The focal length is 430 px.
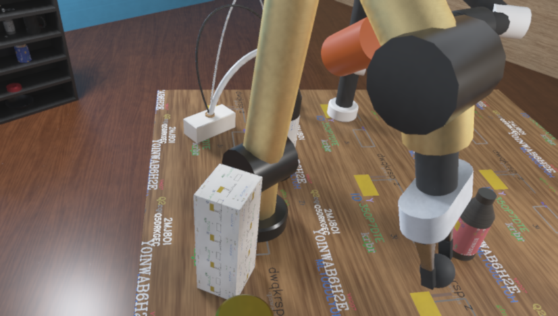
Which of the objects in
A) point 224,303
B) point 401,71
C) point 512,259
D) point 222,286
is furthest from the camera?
point 512,259

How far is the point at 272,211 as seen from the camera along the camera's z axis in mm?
778

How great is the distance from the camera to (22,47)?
225.0 centimetres

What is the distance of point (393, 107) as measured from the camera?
1.296 feet

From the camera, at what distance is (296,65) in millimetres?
583

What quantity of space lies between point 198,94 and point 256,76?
0.61 meters

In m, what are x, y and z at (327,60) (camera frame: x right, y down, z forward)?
(0.080, -0.160, 0.714)

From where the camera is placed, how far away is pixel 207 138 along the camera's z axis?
101.5 centimetres

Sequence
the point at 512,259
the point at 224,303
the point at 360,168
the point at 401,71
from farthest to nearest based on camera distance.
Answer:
the point at 360,168 > the point at 512,259 > the point at 224,303 > the point at 401,71

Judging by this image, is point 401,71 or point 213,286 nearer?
point 401,71

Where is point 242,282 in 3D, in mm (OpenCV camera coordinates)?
(-57, 196, 679)

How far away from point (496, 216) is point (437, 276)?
44.2 centimetres

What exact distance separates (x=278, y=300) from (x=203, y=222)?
0.19m

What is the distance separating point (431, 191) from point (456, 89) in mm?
145

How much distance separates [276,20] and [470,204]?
461 mm

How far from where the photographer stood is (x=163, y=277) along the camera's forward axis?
0.70 metres

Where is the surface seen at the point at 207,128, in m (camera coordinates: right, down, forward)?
(-0.165, -0.068, 0.998)

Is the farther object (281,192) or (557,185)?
(557,185)

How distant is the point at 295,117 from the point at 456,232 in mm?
358

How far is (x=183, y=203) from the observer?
839mm

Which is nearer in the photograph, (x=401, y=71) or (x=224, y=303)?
(x=401, y=71)

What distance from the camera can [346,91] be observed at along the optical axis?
1095mm

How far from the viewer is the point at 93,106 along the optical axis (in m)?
2.55
